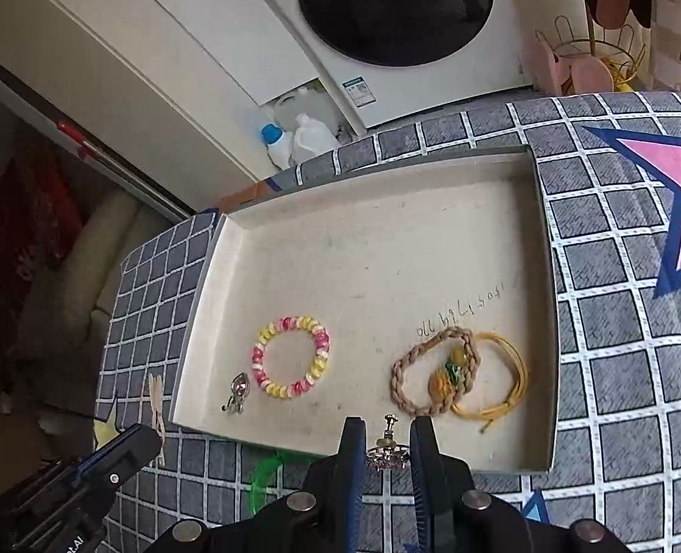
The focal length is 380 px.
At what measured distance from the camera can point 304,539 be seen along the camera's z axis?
0.208 ft

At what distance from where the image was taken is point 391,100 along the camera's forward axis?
1108mm

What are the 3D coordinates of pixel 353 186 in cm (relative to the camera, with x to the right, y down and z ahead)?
(1.0, -7.5, 30.6)

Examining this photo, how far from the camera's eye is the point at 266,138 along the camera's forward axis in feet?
3.693

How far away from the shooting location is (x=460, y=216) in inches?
10.42

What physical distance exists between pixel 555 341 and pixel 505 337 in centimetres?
4.2

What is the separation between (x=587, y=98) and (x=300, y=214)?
28.9 cm

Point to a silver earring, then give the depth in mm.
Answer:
(388, 456), 117 mm

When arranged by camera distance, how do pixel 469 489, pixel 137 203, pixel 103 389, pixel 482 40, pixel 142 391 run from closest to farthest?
1. pixel 469 489
2. pixel 142 391
3. pixel 103 389
4. pixel 482 40
5. pixel 137 203

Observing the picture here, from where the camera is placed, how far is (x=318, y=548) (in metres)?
0.060

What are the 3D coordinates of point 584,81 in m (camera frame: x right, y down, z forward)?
(0.582, -0.526, 0.707)

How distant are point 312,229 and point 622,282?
252 millimetres

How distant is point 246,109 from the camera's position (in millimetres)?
1110

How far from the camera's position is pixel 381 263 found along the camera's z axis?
28.0 cm

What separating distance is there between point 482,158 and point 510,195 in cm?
3.4

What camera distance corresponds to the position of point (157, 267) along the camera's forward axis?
1.554 ft

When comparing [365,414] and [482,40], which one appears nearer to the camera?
[365,414]

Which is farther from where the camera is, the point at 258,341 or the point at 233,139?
the point at 233,139
